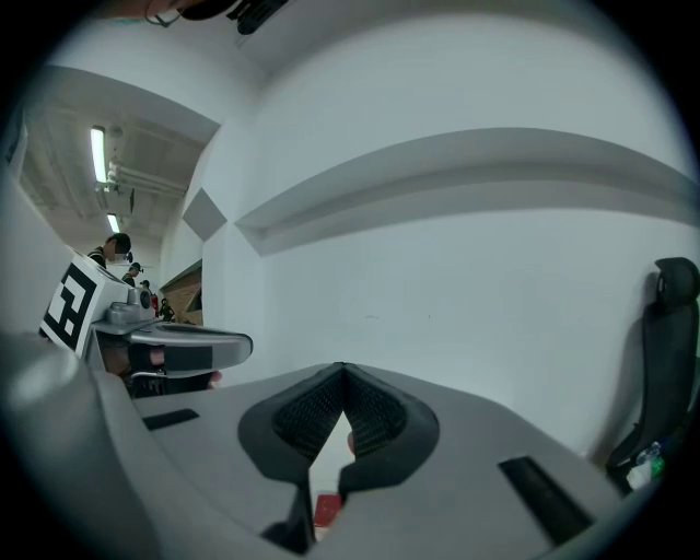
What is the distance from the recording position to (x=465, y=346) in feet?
1.235

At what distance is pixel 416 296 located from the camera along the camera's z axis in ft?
1.472

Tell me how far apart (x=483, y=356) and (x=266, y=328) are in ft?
2.900

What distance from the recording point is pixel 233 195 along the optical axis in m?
0.667

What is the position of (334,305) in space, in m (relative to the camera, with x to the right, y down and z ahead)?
(-0.056, 0.091, 0.576)

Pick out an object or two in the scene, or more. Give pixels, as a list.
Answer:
- meat [325, 510]

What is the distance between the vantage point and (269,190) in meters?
0.549

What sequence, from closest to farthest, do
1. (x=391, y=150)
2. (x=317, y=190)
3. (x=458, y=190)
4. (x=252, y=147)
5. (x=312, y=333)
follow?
(x=391, y=150)
(x=458, y=190)
(x=317, y=190)
(x=312, y=333)
(x=252, y=147)

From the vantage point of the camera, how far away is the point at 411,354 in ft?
1.456

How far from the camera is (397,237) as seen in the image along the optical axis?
1.578ft

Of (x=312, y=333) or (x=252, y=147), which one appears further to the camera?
(x=252, y=147)

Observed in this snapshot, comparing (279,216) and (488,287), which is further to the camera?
(279,216)

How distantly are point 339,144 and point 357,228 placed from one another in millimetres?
268

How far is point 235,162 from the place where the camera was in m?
0.663

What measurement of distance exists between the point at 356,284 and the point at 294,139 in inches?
24.16

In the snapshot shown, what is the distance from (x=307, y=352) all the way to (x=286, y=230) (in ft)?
1.794

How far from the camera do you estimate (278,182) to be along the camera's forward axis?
0.529m

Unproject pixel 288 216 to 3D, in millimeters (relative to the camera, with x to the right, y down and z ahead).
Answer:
(-278, -289, 692)
